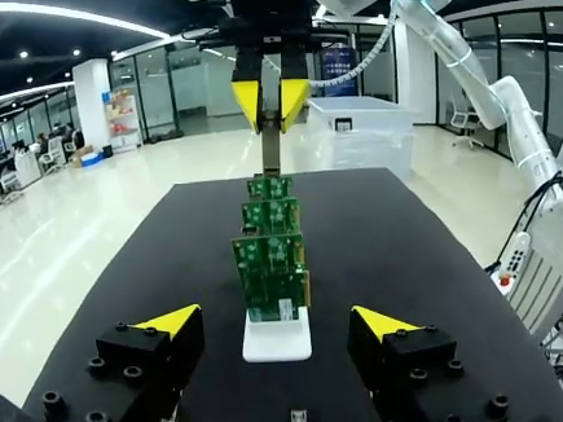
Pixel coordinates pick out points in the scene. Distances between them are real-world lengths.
Measured point to point, the spot at pixel (x=312, y=114) and the spot at pixel (x=497, y=104) are 2.4 m apart.
Relative to the camera, the spot at pixel (x=368, y=101) sits at a depth of 2.8 m.
Comparing the spot at pixel (x=379, y=104) and the spot at pixel (x=497, y=104), the smaller distance from the camera belongs to the spot at pixel (x=497, y=104).
The spot at pixel (x=185, y=127) lies at roughly 5.3 m from the camera.
The spot at pixel (x=379, y=104) and the spot at pixel (x=368, y=101) sit about 0.3 m from each other.
The extra depth of the spot at pixel (x=225, y=152) over the spot at pixel (x=53, y=211) is 1.3 m.
